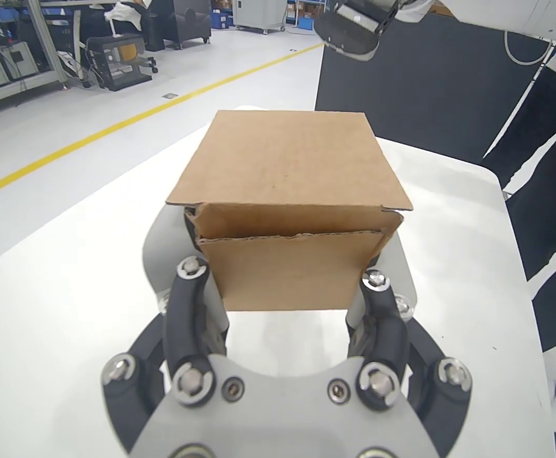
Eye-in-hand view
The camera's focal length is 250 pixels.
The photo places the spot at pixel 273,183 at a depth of 9.2 cm.
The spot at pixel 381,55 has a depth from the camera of 86.8 cm.
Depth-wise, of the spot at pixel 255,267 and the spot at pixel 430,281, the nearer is the spot at pixel 255,267.
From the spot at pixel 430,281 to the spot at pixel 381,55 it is 93.9 cm.
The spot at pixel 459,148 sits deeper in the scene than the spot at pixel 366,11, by 73.1 cm.
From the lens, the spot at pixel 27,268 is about 28.0 cm away.
